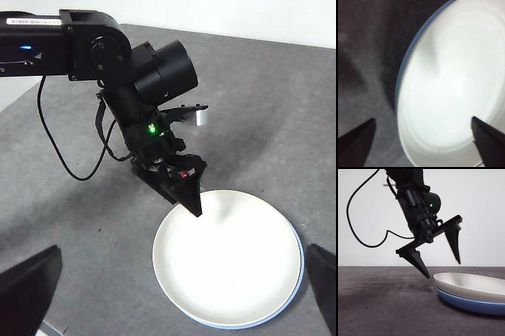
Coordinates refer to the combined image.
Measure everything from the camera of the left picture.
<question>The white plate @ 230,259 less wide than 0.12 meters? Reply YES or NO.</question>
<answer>NO</answer>
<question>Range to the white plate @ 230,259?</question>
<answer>About 48.3 centimeters</answer>
